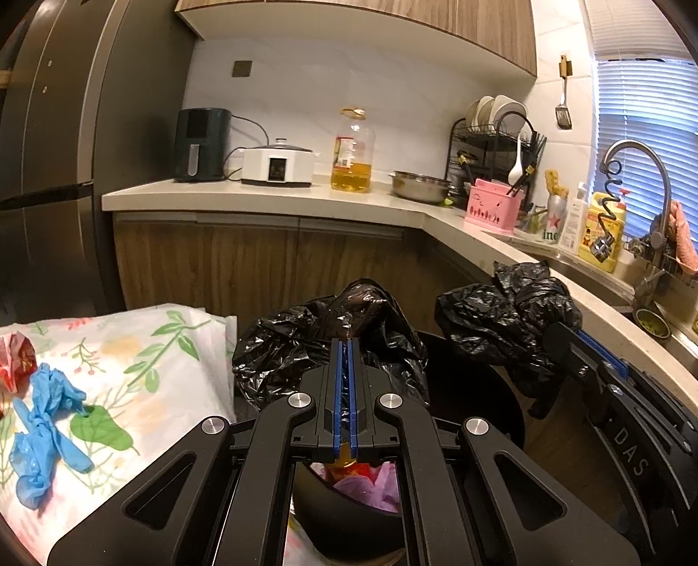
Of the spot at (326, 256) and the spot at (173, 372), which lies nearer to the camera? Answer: spot at (173, 372)
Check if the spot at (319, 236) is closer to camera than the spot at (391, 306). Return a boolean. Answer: False
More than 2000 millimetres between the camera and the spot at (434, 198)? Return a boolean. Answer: False
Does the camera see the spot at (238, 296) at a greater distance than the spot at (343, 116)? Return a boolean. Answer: False
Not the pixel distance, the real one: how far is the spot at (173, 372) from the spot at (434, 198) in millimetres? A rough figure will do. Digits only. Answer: 1056
